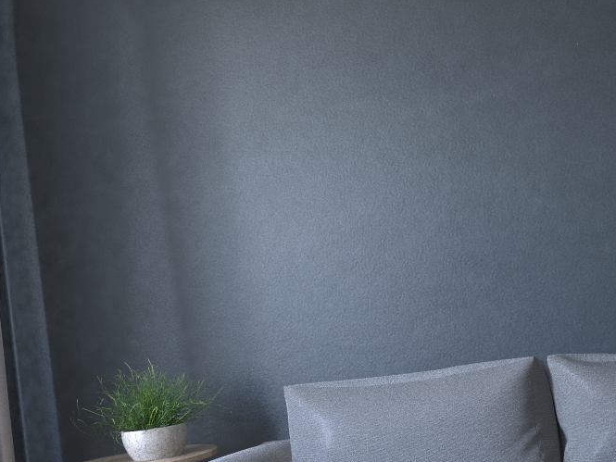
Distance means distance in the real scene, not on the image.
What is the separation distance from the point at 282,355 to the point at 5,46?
1.95 m

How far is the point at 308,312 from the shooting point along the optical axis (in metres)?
3.11

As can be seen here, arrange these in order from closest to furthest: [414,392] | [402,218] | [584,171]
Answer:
1. [414,392]
2. [584,171]
3. [402,218]

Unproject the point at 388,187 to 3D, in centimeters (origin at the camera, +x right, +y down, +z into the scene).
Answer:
(29, -16, 303)

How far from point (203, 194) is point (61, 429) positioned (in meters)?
1.20

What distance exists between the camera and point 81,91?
358 cm

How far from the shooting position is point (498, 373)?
2521 millimetres

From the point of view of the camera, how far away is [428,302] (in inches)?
116

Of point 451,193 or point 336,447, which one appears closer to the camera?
point 336,447

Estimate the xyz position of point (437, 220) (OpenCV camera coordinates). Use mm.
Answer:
(463, -35, 2958)

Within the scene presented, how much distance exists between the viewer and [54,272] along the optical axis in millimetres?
3564

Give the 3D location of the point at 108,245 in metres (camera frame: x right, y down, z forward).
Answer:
(-0.85, 0.06, 3.47)

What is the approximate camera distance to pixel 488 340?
2856mm

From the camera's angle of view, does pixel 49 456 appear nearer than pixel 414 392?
No

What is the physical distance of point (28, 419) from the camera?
3.56 meters

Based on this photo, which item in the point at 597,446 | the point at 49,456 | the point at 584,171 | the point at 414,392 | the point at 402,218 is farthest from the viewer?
the point at 49,456

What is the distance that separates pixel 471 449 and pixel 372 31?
1.56 meters

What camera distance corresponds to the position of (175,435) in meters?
2.80

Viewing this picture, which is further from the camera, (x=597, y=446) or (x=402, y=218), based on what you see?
(x=402, y=218)

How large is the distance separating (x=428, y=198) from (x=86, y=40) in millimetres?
1682

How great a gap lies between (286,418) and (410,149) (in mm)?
1115

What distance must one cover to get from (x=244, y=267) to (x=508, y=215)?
1.03 meters

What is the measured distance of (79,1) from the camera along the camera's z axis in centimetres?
362
